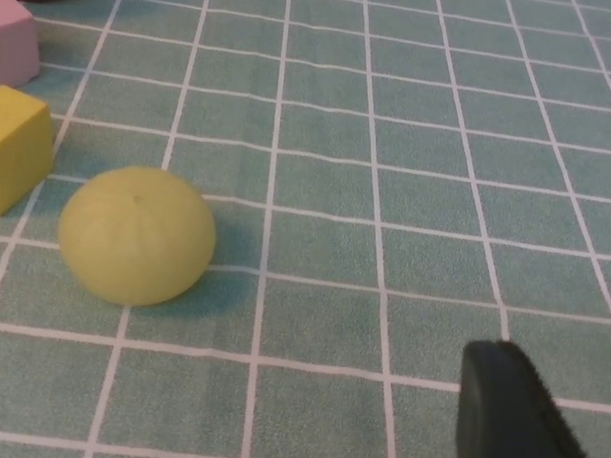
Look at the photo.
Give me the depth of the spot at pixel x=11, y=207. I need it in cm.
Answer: 29.8 cm
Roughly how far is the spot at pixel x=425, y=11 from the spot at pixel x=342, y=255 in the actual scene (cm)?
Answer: 22.8 cm
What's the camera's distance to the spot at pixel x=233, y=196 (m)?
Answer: 0.324 m
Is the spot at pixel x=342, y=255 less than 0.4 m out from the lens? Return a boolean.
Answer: true
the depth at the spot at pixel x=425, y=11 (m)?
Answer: 0.473 m
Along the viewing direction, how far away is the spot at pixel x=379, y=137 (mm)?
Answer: 372 mm
